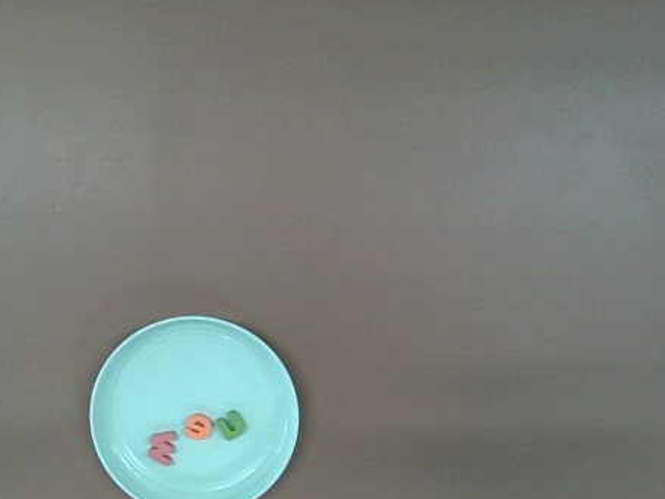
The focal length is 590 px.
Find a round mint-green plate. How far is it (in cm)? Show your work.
Position in the image: (184, 367)
Endpoints: (91, 416), (297, 416)
Size in the image = 297 - 91 = 206 px
Physical size ≈ 19.7 cm
Depth = focal length * physical size / size in the image = 590 * 19.7 / 206 = 56.4 cm
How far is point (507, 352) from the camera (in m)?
0.56
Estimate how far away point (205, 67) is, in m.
0.53
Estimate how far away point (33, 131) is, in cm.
54.5
